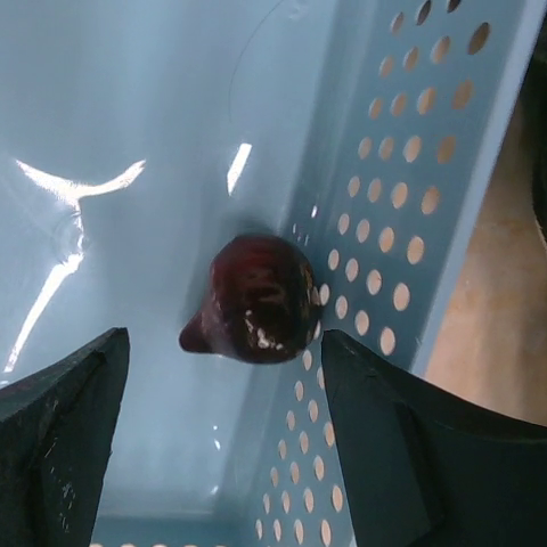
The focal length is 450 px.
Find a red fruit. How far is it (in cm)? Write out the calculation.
Location: (258, 313)
Opposite edges: (243, 360), (265, 236)
Apparent size = sqrt((265 - 243)**2 + (360 - 236)**2) = 126 px
Actual size ~ 4.8 cm
Distance = focal length * actual size / apparent size = 450 * 4.8 / 126 = 17.1 cm
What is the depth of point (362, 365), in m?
0.108
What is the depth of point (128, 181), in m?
0.178
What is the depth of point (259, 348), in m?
0.163
